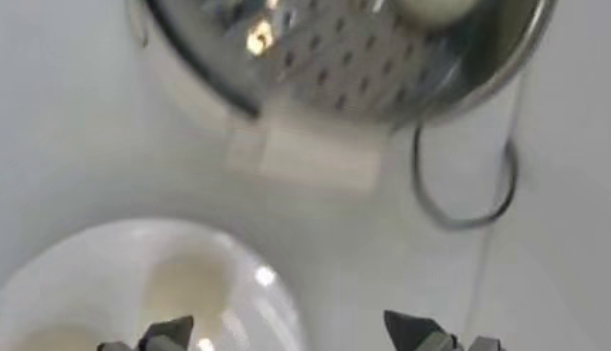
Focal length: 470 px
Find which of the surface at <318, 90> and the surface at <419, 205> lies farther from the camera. The surface at <419, 205>
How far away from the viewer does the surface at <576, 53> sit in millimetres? Around 595 mm
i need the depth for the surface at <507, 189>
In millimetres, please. Around 583 mm
